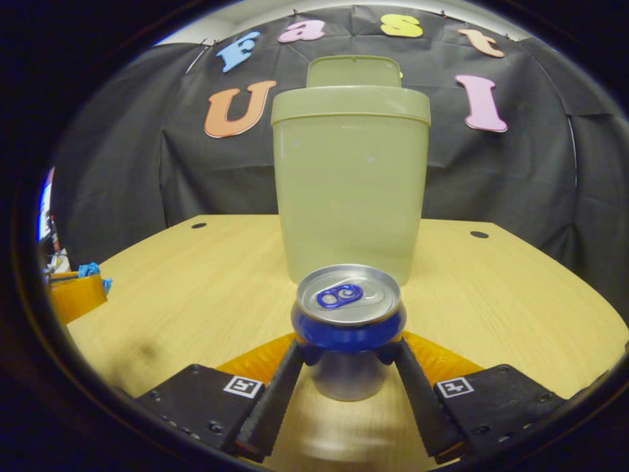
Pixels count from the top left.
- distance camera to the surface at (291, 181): 9 in
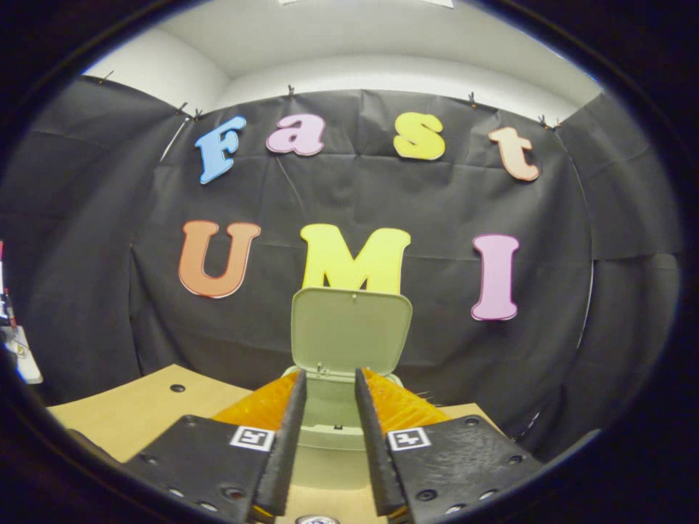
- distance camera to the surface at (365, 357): 15 in
